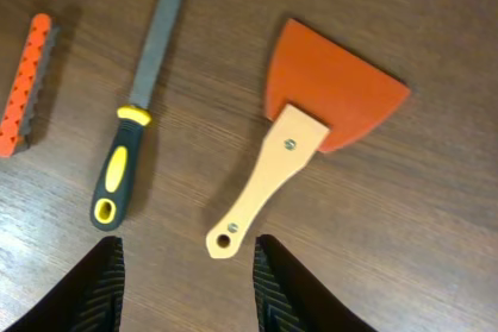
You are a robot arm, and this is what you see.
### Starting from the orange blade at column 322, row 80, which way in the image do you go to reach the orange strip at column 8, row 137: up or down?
Down

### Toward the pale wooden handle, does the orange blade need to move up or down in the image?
Down

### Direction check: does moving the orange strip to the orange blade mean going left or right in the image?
Right

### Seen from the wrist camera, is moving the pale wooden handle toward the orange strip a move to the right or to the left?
Left

